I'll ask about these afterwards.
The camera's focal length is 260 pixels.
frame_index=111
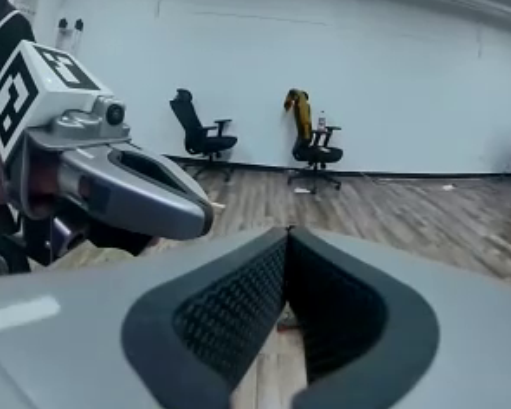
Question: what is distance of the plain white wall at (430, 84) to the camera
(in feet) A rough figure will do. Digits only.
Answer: 10

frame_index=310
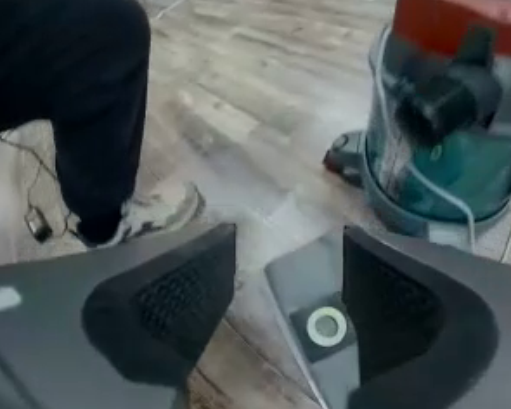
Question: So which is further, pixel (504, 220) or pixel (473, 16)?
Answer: pixel (504, 220)

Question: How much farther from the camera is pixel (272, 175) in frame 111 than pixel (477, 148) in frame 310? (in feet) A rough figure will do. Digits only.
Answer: 11

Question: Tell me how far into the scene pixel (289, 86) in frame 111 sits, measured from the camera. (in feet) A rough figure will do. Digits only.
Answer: 11

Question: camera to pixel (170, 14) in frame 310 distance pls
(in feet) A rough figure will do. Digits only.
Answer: 5

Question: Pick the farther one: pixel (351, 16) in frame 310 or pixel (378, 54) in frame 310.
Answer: pixel (351, 16) in frame 310

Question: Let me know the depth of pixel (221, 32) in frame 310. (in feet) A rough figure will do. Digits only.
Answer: 4

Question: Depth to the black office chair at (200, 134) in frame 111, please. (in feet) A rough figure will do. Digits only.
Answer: 10

